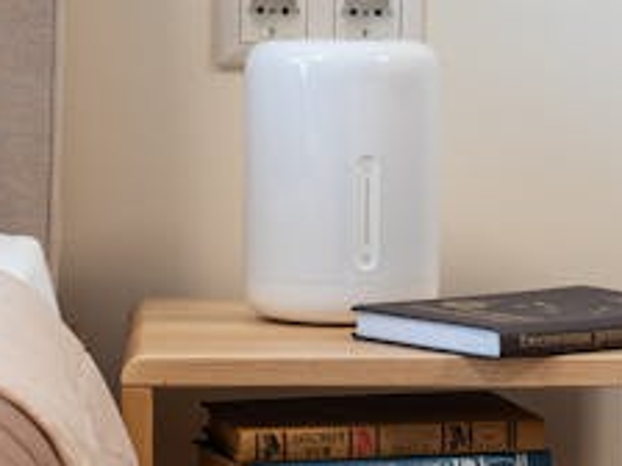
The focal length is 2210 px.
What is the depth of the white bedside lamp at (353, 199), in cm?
160.4
